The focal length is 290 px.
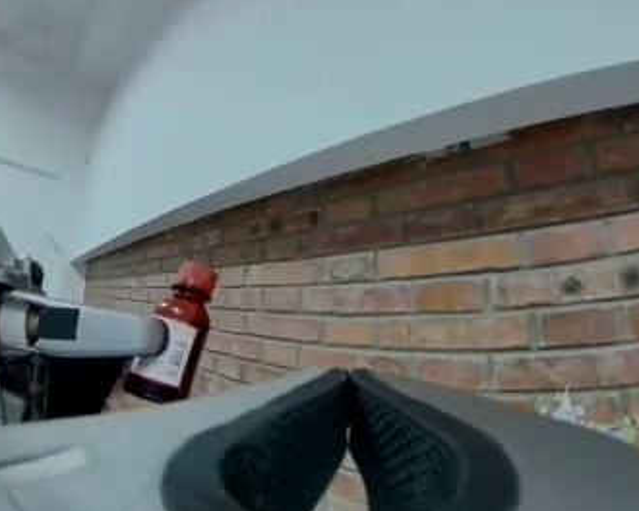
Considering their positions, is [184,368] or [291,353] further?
[291,353]

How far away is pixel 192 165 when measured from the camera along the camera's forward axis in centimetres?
73.3

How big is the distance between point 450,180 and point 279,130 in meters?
0.32

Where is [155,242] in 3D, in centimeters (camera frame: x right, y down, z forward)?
(-69.3, -4.3, 117.3)

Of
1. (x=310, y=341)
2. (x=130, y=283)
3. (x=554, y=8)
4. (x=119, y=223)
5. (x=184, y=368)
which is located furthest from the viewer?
(x=130, y=283)

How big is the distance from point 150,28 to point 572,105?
2730 mm

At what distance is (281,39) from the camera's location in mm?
583

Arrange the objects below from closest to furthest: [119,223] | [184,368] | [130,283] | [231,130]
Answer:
[184,368], [231,130], [119,223], [130,283]

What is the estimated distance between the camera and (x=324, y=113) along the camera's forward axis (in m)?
0.45

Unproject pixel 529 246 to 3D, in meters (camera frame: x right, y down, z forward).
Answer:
(0.299, -0.007, 0.358)

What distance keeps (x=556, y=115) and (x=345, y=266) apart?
429mm

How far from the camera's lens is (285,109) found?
1.702 ft

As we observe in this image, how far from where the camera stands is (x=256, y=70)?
620 mm

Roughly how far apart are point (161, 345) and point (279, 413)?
0.14m

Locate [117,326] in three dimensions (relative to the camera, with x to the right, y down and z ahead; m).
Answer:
(-0.123, 0.045, 0.162)

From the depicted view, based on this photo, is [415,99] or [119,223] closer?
[415,99]

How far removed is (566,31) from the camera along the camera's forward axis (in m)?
0.22

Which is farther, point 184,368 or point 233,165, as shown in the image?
point 233,165

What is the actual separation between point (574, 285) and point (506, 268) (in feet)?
0.32

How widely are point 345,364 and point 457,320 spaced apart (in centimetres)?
22.0

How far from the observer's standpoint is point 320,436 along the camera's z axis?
0.09 metres

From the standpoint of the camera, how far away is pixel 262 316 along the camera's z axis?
68.3 cm

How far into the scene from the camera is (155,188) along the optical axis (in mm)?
890
